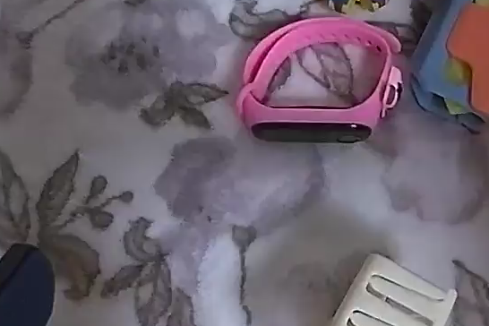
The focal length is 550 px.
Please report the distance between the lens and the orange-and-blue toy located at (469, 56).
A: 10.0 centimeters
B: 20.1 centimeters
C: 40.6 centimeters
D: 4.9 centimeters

B: 20.1 centimeters

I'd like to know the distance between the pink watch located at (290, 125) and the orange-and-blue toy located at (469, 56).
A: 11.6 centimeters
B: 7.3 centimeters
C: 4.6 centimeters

B: 7.3 centimeters

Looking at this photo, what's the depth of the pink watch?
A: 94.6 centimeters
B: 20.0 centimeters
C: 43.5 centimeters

B: 20.0 centimeters

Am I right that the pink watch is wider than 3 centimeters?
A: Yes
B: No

A: Yes

